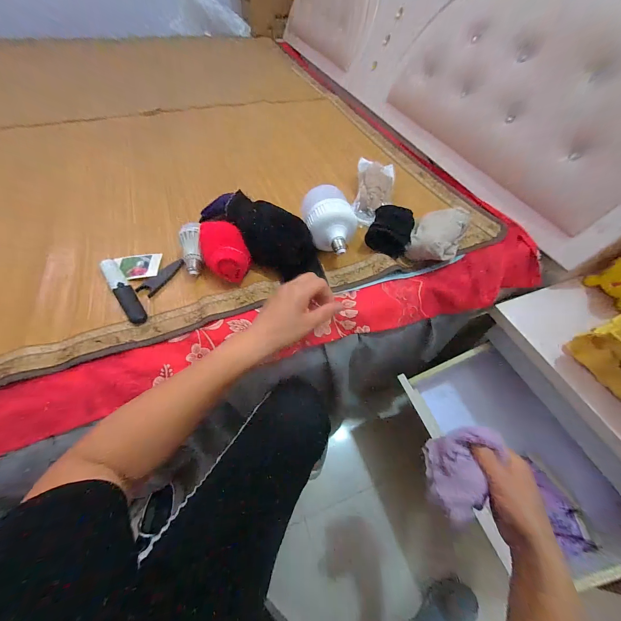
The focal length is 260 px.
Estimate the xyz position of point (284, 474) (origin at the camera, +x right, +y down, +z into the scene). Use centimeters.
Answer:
(-4.1, 25.2, 40.2)

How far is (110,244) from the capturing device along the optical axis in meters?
0.518

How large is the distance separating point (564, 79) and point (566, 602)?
82.8cm

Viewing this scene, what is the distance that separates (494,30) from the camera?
58.8cm

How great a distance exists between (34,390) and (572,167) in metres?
0.979

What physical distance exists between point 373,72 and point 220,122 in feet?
1.825

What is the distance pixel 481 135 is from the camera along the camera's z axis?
67.3 cm

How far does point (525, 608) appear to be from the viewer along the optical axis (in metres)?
0.274

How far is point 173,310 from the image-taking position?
42.4 centimetres

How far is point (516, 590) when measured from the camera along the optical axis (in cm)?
28.3

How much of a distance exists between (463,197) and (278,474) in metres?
0.713

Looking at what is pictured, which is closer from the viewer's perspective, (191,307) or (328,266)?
(191,307)

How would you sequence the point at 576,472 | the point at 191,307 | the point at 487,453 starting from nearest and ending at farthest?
the point at 487,453, the point at 191,307, the point at 576,472

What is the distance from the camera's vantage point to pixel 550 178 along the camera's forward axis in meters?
0.558

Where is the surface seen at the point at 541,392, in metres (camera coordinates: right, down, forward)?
(0.417, 0.147, 0.473)

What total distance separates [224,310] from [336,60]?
117.6cm

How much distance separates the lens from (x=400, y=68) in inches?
31.93

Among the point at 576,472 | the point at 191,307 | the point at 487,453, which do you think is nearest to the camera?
the point at 487,453

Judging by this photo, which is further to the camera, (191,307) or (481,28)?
(481,28)

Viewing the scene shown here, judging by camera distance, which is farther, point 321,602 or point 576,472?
point 321,602

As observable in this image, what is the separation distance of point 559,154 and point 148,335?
0.849 meters

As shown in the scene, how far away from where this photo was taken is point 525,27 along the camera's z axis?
54.7cm

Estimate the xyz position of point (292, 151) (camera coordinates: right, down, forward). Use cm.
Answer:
(-5.5, -47.5, 78.2)
